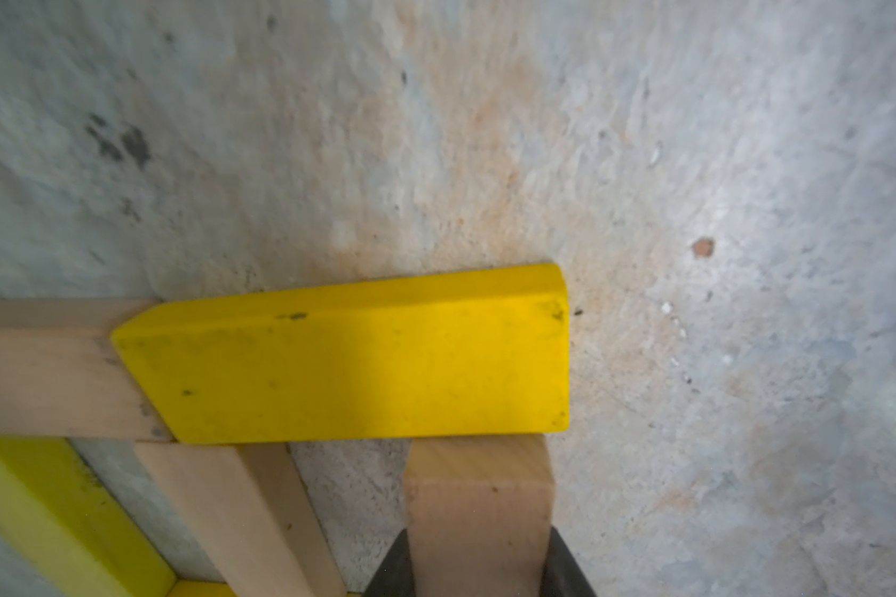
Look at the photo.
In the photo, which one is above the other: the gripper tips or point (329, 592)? the gripper tips
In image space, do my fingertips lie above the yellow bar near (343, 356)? no
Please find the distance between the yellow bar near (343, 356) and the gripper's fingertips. 6.0 centimeters
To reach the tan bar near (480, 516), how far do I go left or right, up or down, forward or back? left by 0.0 centimeters, up by 2.4 centimeters, back by 1.3 centimeters
